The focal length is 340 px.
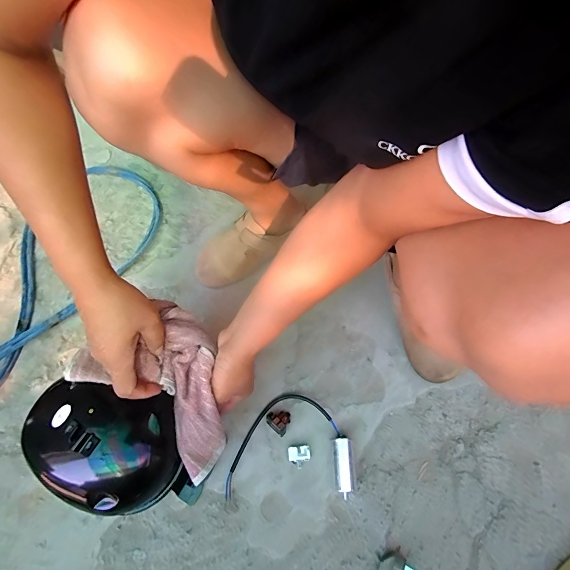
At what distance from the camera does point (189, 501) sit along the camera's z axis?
0.49 meters

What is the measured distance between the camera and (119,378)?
1.163 feet

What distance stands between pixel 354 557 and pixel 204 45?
0.59 metres

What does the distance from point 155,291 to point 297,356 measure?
29.6cm

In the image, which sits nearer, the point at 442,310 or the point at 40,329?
the point at 442,310

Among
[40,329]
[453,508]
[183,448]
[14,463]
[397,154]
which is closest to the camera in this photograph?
[397,154]

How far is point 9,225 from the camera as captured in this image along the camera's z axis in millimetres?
742

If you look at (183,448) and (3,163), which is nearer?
(3,163)

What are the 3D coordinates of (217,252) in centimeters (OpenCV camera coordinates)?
(-12.4, -6.0, 62.4)

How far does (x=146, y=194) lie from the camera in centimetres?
77.1

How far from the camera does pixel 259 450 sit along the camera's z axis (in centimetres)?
51.7

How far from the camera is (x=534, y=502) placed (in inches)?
18.92

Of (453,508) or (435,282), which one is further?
(453,508)

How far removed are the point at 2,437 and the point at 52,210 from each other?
0.47 metres

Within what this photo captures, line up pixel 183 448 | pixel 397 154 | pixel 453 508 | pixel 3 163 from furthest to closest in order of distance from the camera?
pixel 453 508, pixel 183 448, pixel 3 163, pixel 397 154

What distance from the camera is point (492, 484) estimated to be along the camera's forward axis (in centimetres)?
49.1

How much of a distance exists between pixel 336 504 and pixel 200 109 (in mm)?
512

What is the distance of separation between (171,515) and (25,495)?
22.6cm

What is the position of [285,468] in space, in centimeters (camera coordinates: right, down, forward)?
(0.1, 27.1, 50.2)

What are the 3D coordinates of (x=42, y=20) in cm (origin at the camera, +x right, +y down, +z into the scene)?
(-16.8, -18.2, 23.5)

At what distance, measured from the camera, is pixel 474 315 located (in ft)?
0.65

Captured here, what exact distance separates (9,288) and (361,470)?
2.385 feet

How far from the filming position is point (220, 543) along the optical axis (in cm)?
46.1
